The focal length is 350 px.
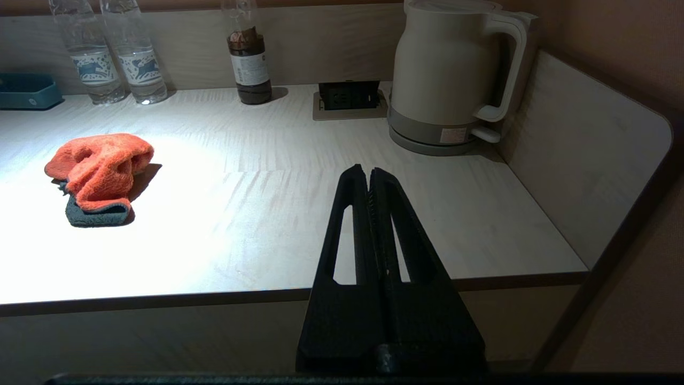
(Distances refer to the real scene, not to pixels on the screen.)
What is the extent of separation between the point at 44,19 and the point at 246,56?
0.39 m

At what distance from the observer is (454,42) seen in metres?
0.41

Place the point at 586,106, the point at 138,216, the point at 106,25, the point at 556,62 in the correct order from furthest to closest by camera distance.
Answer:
the point at 106,25, the point at 138,216, the point at 556,62, the point at 586,106

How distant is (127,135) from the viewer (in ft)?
1.51

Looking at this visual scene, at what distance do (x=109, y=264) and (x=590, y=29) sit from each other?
53.9 cm

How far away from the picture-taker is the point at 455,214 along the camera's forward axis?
405 mm

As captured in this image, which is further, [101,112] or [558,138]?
[101,112]

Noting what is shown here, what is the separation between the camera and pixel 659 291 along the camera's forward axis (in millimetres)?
282

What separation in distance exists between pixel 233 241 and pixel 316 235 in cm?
9.0

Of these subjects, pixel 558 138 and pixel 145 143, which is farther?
pixel 145 143

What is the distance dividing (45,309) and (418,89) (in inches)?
18.66

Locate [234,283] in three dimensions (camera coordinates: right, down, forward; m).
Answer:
(-0.105, 0.087, 0.331)

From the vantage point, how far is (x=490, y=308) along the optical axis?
35.3 centimetres

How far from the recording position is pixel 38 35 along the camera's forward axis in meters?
0.65

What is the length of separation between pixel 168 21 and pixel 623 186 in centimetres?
74.2

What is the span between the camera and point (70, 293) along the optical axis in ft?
1.06

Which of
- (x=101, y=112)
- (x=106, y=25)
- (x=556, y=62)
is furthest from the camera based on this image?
(x=101, y=112)

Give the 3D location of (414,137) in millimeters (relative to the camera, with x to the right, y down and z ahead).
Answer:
(100, -81, 496)

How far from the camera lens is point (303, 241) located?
0.37m

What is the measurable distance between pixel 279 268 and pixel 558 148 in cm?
32.2

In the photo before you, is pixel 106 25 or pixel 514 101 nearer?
pixel 514 101

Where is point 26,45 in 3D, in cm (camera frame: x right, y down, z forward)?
(-61.0, -28.3, 65.7)

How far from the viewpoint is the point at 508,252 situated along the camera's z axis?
14.03 inches
